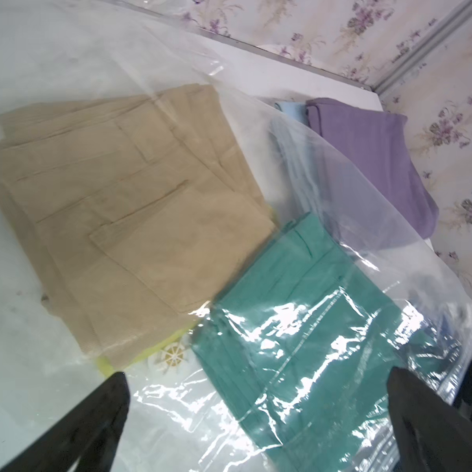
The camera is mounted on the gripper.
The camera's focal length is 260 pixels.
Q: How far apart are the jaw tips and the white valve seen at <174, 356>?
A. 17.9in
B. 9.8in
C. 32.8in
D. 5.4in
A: B
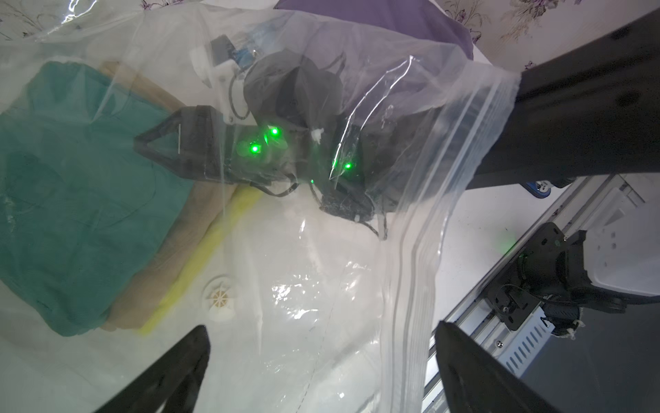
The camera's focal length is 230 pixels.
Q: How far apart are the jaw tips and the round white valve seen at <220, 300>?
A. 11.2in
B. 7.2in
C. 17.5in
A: A
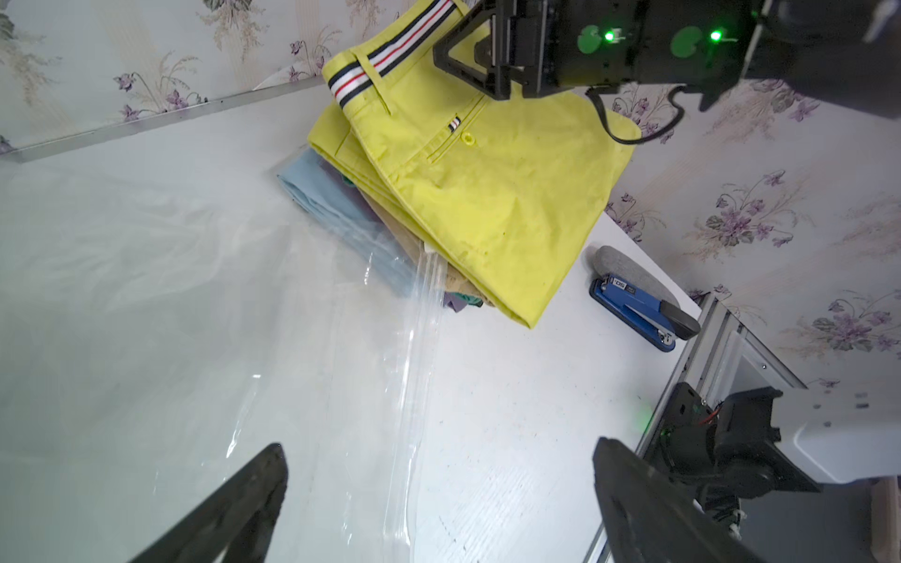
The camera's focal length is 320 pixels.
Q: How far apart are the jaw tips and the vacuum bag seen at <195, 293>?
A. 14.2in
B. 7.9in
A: A
